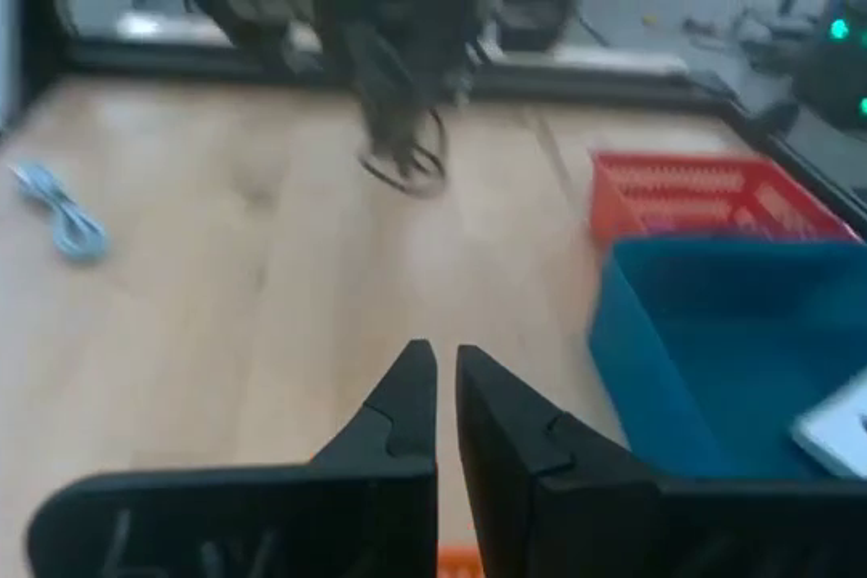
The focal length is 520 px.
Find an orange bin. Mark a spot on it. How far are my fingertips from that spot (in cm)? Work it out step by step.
Where the fingertips would meet: pixel (462, 375), depth ≈ 10.9 cm
Orange bin: pixel (660, 193), depth ≈ 41.3 cm
Forward = object depth − fingertip depth = 41.3 − 10.9 = 30.4 cm
Right of the fingertips ≈ 18.7 cm
Down from the fingertips ≈ -9.3 cm
Straight-line distance = √(forward² + right² + down²) = √(30.4² + 18.7² + (-9.3)²) = 36.9 cm
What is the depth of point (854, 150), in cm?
266.3
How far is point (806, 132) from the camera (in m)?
2.780
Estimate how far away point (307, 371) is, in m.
0.290
